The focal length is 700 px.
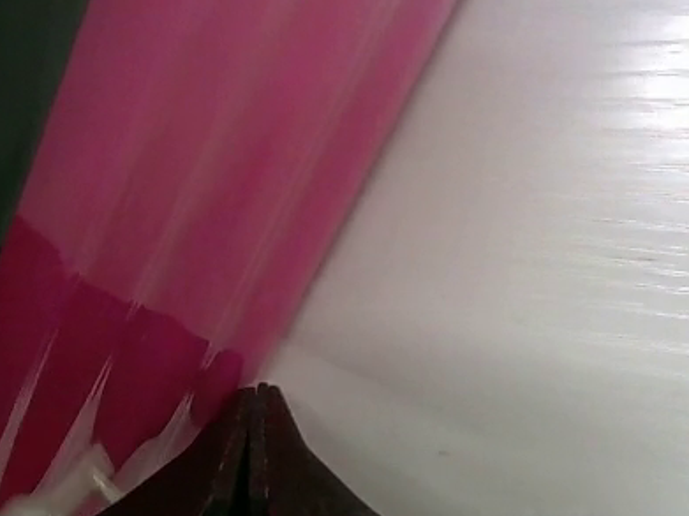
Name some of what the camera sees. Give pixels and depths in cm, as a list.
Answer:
- pink shell [224,117]: 14.5 cm

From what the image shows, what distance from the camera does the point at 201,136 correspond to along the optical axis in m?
0.144

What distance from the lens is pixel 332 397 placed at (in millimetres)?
159

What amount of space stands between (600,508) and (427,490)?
0.034 m

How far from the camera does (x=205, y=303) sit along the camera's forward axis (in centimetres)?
15.5

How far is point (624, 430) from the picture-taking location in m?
0.133

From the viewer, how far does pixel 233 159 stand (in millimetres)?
148

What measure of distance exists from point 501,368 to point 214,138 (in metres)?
0.076

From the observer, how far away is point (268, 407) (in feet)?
0.418

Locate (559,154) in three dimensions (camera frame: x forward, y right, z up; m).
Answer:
(0.141, 0.041, 0.020)

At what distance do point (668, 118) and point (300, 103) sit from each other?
70mm

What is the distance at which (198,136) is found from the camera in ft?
0.472

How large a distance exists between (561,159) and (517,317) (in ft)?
0.105

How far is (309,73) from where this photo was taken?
0.148 metres

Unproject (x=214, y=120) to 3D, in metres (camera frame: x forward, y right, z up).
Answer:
(0.144, -0.027, 0.028)
